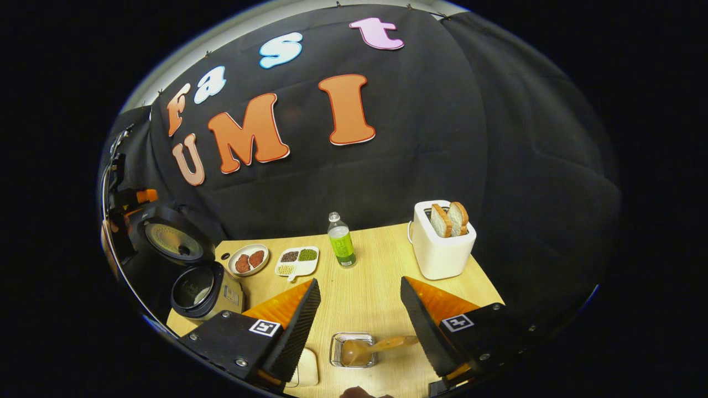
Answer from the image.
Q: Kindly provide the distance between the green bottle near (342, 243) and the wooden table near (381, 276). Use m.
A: 0.16
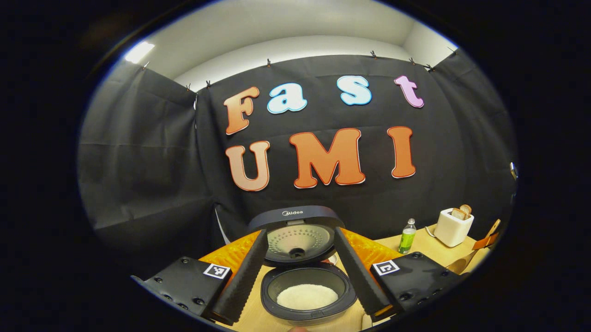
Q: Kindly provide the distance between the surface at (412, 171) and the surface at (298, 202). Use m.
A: 0.64
